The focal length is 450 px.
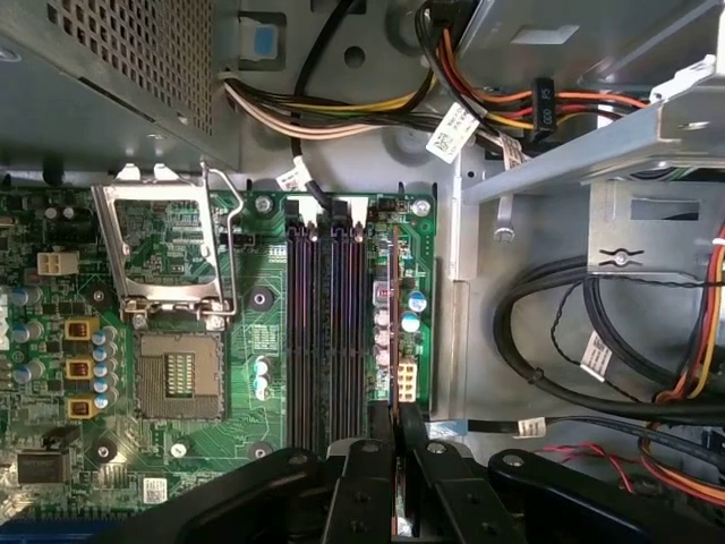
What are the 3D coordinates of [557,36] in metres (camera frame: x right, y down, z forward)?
(0.064, -0.079, 0.147)

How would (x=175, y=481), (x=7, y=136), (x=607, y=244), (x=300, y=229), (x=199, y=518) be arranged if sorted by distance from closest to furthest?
(x=199, y=518), (x=7, y=136), (x=607, y=244), (x=300, y=229), (x=175, y=481)

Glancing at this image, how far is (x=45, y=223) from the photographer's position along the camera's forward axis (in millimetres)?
203

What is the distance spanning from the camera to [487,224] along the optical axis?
222 millimetres

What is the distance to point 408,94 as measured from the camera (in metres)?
0.21

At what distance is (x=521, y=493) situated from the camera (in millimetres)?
100

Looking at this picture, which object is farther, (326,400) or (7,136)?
(326,400)

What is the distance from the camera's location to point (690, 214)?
16.6 centimetres

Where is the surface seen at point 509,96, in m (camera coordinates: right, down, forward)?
(0.059, -0.073, 0.181)

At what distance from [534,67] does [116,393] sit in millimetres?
231

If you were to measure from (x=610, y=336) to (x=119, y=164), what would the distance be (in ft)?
0.73

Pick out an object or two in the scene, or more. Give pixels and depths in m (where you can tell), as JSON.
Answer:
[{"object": "power cables", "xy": [327, 102]}, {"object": "ram", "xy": [385, 328], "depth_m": 0.205}, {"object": "white latches", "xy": [358, 209], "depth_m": 0.189}]

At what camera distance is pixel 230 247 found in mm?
192

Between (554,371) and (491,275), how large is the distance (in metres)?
0.06

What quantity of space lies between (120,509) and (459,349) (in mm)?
184

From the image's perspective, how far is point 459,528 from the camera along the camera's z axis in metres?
0.08

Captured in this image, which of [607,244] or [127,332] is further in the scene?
[127,332]

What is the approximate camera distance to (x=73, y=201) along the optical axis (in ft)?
0.67
